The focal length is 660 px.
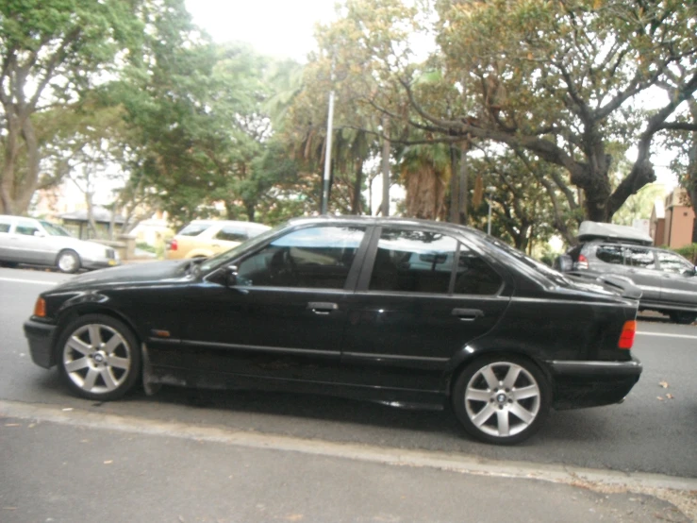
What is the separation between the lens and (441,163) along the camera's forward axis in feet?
75.4

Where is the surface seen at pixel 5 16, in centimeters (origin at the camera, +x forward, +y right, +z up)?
(1823, -954, 680)

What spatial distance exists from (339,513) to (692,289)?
12.5 m

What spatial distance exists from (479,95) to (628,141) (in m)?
4.39

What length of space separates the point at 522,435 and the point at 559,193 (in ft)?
112

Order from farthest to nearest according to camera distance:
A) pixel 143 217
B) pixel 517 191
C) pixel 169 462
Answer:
pixel 143 217, pixel 517 191, pixel 169 462

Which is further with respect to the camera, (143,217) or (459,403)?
(143,217)

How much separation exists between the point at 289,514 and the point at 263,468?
627 millimetres

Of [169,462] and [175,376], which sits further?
[175,376]

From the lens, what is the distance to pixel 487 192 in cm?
3259

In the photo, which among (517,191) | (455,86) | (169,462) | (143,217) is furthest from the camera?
(143,217)

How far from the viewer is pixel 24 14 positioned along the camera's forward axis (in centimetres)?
1795

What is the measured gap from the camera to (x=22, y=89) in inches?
826

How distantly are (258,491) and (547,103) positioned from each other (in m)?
12.3

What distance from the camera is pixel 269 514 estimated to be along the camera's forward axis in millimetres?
3549

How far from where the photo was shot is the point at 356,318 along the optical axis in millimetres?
4801

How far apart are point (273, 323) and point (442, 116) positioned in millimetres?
14600

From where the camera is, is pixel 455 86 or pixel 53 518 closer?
pixel 53 518

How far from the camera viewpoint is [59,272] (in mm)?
16391

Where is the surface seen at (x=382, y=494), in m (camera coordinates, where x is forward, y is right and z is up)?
(3.89, 0.20, -1.38)

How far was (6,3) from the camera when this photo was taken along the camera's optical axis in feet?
58.4

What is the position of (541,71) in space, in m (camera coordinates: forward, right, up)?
(13.63, 4.02, 3.95)

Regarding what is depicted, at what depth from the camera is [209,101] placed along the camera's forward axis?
24.7 metres
